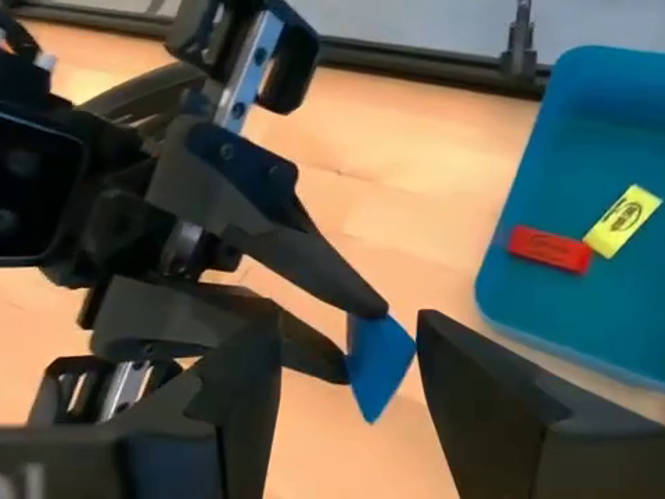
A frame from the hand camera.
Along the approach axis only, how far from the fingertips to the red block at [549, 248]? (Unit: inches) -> 7.4 inches
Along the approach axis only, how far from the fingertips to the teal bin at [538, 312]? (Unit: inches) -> 6.6 inches
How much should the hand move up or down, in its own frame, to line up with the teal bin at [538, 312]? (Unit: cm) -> Down: 8.9 centimeters
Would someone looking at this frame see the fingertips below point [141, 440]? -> No
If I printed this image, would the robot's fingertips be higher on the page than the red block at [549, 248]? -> No
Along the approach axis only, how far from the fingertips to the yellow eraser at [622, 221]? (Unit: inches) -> 7.4 inches
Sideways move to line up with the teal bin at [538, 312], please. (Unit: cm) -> Right: 13.7 centimeters
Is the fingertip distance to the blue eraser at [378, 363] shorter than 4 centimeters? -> Yes
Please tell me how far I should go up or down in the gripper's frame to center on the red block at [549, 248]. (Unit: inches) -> Down: 2.0 inches
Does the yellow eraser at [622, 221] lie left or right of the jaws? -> Right
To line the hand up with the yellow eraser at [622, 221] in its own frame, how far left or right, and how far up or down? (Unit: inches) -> Right: 7.6 inches / down: 1.2 inches
